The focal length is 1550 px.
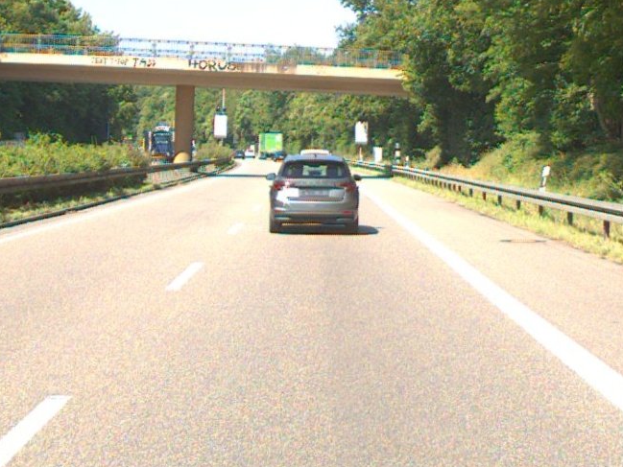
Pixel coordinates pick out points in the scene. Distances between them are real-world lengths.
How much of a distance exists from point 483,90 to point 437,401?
2591 inches

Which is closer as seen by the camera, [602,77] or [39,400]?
[39,400]

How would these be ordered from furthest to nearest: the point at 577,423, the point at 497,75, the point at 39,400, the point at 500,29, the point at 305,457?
the point at 497,75 > the point at 500,29 > the point at 39,400 > the point at 577,423 > the point at 305,457

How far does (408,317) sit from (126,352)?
359cm

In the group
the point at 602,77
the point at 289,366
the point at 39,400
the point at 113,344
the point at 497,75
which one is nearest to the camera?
the point at 39,400

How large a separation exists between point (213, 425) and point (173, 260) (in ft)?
43.3

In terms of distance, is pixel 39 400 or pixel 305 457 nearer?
pixel 305 457

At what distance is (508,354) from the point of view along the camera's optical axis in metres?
12.1

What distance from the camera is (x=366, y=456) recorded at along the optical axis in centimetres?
796

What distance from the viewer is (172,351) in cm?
1213

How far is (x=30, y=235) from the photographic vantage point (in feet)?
91.4

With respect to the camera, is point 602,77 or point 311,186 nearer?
point 311,186

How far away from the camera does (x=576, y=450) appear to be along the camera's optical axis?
8.20m

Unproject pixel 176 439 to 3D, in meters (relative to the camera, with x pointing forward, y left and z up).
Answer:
(8.45, 0.73, -1.06)

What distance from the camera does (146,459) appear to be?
7.86 meters

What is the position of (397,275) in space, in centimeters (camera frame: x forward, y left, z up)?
(1978, -111, -51)

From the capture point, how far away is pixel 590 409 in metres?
9.53

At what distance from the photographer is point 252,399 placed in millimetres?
9946

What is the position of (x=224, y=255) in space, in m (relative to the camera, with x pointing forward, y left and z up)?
(23.31, 1.31, -0.31)

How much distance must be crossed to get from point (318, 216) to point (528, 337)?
14753 millimetres

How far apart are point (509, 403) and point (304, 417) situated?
134 centimetres

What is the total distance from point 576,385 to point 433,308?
515cm

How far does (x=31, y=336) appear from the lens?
42.8 feet
